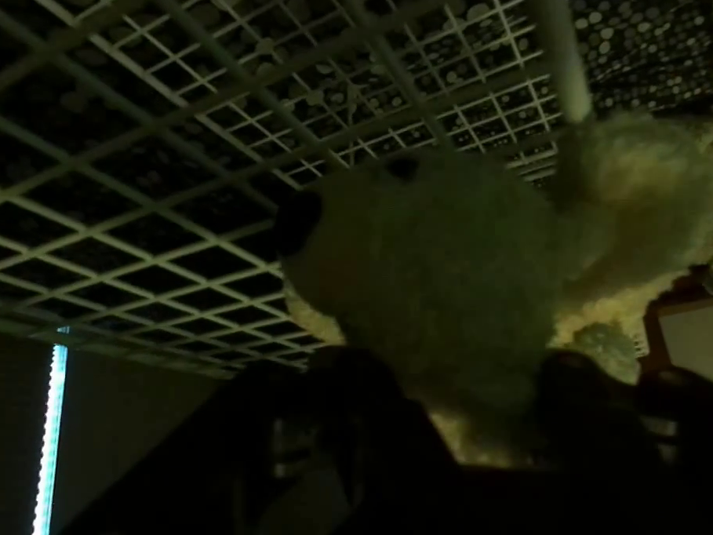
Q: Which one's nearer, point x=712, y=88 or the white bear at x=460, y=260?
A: the white bear at x=460, y=260
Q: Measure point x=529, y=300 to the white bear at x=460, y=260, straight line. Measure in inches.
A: 0.7 in
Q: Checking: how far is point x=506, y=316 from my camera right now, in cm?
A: 12.9 cm
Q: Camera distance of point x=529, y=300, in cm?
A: 13.0 cm
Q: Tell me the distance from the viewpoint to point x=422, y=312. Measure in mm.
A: 128 mm
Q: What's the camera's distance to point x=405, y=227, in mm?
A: 130 mm
